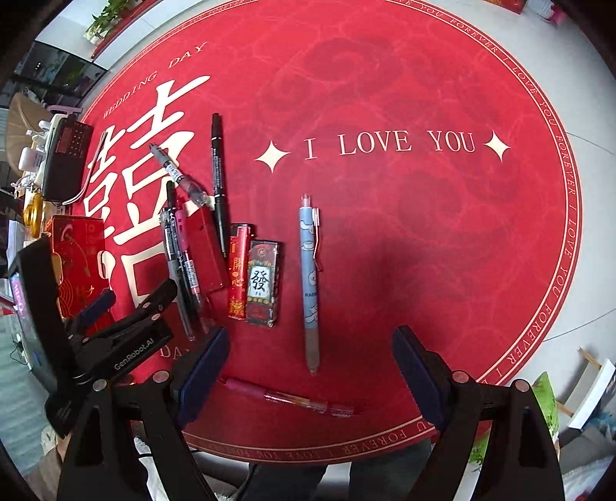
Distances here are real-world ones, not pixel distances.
I want to know how far pixel (243, 257) is from pixel (385, 384).
About 15.4 centimetres
Range to pixel (435, 77)?
About 14.2 centimetres
How much farther than pixel (385, 384) is pixel (163, 268) from the camera?
About 4.2 centimetres
Between pixel (215, 224) and pixel (421, 432), how far is it?
About 26.7 centimetres
What's the distance from my viewpoint to pixel (421, 432)?
About 16.5 centimetres
So how far is pixel (163, 268) from pixel (435, 77)?
About 32.3 centimetres
